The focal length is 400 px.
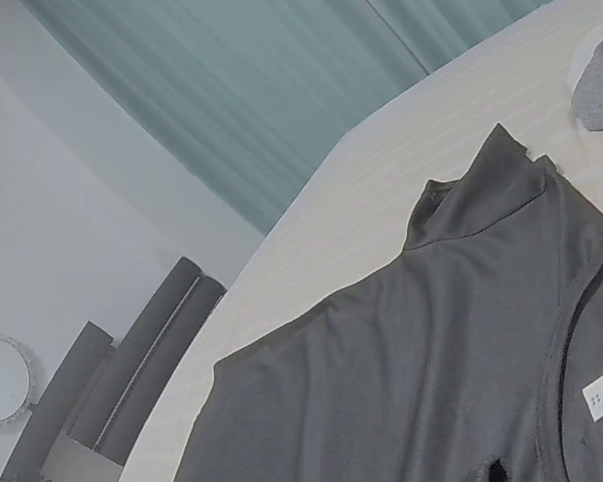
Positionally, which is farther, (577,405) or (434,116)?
(434,116)

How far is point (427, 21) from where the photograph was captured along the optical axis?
1.459m

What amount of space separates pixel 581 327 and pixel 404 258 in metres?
0.230

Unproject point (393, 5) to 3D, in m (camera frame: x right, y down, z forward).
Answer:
(0.293, -0.945, 1.490)

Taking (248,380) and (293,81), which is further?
(293,81)

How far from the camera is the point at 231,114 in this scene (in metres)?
2.351

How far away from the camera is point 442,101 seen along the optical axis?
841 millimetres

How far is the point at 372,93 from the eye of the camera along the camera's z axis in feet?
5.896

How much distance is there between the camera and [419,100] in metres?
1.064

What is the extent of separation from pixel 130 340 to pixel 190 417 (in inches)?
69.10

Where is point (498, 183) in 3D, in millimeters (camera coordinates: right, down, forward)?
(179, -60, 345)

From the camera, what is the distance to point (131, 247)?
2535 millimetres

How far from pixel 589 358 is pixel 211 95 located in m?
2.428

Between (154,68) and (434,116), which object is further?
(154,68)

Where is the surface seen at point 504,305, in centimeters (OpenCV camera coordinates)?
(13.3, 4.2, 23.9)

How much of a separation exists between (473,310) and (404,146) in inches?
22.12

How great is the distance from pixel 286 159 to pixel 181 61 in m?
0.802

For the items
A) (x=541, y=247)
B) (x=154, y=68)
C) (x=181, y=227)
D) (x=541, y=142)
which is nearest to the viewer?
(x=541, y=247)

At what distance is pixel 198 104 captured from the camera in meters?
2.420

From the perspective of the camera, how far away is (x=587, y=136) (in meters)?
0.300

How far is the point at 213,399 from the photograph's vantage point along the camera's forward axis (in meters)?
0.597

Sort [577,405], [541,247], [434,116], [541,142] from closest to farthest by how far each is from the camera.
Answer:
[577,405] < [541,247] < [541,142] < [434,116]

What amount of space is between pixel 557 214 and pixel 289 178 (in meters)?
2.265
